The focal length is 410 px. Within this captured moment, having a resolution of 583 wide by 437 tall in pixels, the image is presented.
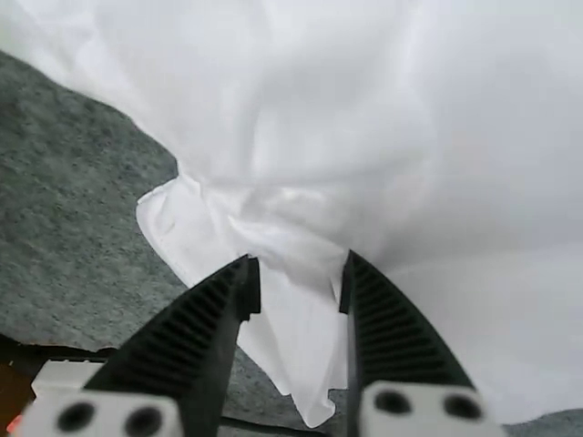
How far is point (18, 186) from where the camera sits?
0.488 ft

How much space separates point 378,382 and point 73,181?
118mm

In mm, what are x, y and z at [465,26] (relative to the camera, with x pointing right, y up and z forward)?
(39, 41, 91)

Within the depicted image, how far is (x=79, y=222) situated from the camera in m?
0.157

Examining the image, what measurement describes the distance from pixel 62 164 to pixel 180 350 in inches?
3.28

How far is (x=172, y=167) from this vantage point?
12.8 centimetres

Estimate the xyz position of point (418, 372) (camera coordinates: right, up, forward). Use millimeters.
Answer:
(27, -32, 84)

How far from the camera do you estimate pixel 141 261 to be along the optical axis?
0.166m

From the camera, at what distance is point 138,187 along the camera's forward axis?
0.450 ft

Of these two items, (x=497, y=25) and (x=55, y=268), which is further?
(x=55, y=268)

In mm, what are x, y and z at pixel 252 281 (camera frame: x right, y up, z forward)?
(-10, -21, 125)

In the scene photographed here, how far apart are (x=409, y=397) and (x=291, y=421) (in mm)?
194

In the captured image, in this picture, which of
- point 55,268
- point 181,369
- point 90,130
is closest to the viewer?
point 181,369

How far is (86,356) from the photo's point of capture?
23.2 cm

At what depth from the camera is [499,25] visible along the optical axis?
9.0 cm

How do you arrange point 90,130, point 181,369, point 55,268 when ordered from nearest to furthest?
point 181,369, point 90,130, point 55,268

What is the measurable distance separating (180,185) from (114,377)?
6.5cm

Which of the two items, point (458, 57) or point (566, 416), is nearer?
point (458, 57)

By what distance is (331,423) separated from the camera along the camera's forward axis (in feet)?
0.794

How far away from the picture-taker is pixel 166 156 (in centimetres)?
12.5

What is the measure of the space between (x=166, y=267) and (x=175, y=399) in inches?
3.63

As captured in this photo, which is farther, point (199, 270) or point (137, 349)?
point (199, 270)

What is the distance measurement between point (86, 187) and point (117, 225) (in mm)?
18
